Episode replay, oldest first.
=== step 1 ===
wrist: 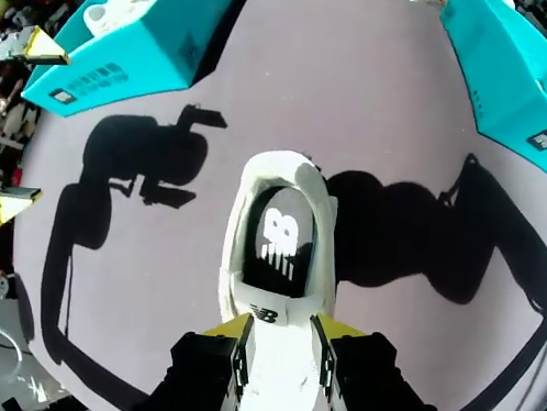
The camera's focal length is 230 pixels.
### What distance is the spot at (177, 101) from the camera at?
27.9 cm.

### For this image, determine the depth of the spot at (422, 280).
21.2 cm.

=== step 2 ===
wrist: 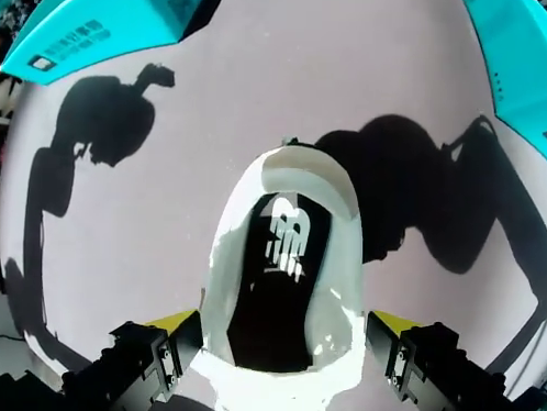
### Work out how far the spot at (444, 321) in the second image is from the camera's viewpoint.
19.4 cm.

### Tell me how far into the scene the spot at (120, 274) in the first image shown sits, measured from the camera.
25.6 cm.

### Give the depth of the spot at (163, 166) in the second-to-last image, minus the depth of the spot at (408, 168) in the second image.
7.0 cm.

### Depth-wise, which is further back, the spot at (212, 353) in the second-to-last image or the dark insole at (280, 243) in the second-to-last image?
The dark insole at (280, 243) in the second-to-last image.

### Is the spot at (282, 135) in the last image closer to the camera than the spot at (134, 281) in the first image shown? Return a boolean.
True

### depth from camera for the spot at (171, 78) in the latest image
21.4 cm.

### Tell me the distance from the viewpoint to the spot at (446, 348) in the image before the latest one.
19.1 cm.

